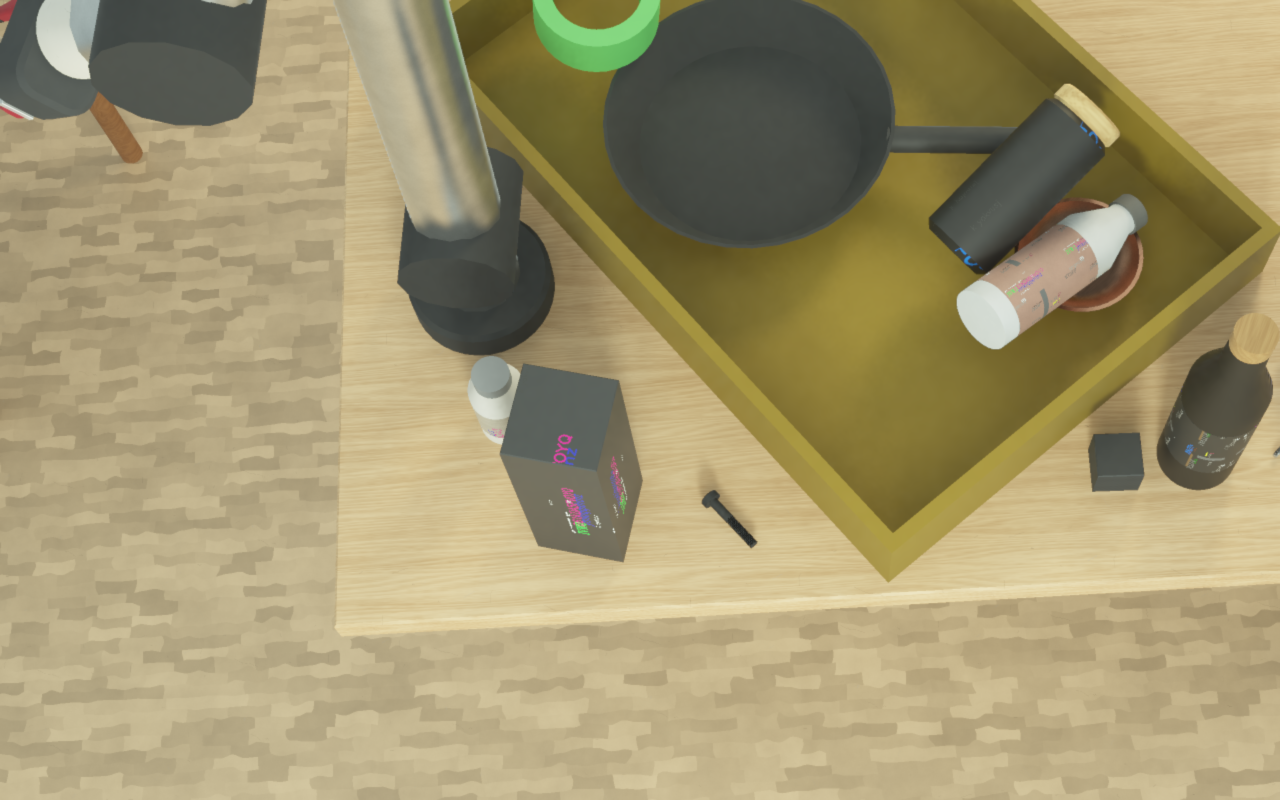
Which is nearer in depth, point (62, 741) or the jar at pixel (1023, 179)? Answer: the jar at pixel (1023, 179)
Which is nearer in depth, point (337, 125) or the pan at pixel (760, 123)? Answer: the pan at pixel (760, 123)
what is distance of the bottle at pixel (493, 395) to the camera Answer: roughly 1.52 m
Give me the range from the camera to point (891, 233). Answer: roughly 1.63 m
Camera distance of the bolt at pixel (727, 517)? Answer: roughly 1.54 m
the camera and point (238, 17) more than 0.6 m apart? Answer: yes
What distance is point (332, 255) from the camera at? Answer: roughly 2.48 m
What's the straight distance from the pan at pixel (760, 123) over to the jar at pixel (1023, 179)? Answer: roughly 0.26 m
